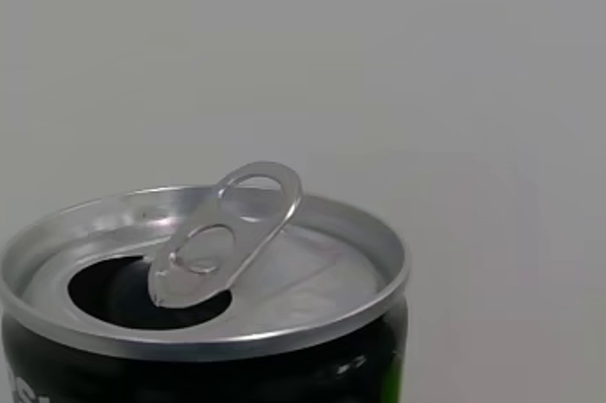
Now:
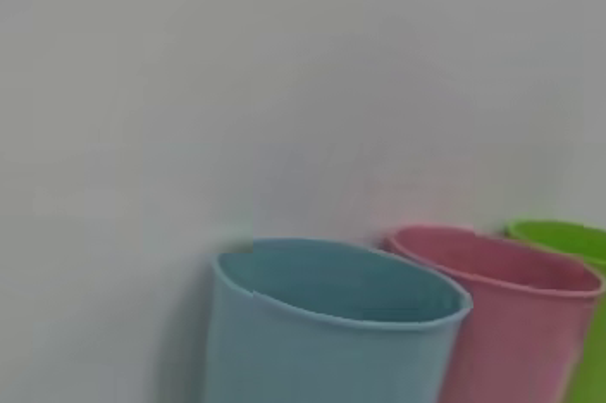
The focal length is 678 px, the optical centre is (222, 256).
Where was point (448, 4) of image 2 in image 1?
[542, 96]
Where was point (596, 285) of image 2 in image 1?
out of view
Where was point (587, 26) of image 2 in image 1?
out of view
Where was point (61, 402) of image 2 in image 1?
out of view
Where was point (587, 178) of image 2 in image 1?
out of view
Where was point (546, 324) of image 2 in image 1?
out of view
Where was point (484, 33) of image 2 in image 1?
out of view
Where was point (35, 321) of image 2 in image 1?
out of view
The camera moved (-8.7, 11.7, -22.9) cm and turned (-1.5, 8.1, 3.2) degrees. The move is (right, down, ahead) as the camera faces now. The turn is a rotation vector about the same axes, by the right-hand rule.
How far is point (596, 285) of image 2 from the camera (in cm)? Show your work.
Match in image 1: out of view, so can't triangulate
Estimated depth ≈ 50.3 cm
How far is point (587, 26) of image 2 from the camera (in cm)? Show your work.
Match in image 1: out of view, so can't triangulate
Estimated depth ≈ 64.4 cm
